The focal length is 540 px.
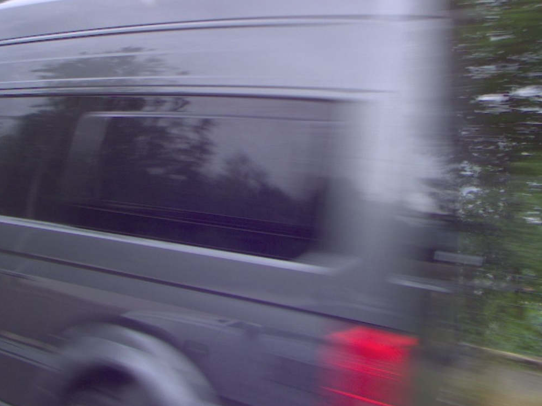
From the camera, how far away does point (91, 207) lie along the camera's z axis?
2537 mm

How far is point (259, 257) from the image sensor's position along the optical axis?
227cm

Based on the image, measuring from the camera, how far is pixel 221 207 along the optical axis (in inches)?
88.1

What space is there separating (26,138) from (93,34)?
688 millimetres

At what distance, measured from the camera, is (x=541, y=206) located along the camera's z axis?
9.67 meters

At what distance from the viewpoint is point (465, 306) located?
9.90ft

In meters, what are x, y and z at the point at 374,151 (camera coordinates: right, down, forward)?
(0.40, -0.20, 2.15)

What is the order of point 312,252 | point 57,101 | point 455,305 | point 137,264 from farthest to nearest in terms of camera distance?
point 57,101, point 455,305, point 137,264, point 312,252

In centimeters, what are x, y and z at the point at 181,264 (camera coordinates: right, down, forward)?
(-40, 26, 236)

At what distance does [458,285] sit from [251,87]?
4.70 ft

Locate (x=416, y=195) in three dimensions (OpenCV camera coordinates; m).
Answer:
(0.57, -0.03, 2.15)

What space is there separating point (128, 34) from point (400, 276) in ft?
6.20

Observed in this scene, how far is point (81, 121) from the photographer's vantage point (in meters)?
2.90

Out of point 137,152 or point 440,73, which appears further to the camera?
point 137,152

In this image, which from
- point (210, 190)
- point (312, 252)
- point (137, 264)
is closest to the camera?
point (312, 252)

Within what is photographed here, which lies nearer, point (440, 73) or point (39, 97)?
point (440, 73)

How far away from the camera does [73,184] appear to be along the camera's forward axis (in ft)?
9.34

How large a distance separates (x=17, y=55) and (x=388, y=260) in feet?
8.57

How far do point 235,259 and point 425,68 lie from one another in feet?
3.58

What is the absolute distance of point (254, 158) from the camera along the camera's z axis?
89.1 inches

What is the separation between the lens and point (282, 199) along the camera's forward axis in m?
2.15

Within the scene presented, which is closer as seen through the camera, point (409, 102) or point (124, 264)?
point (409, 102)

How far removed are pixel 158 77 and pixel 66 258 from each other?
3.24 feet
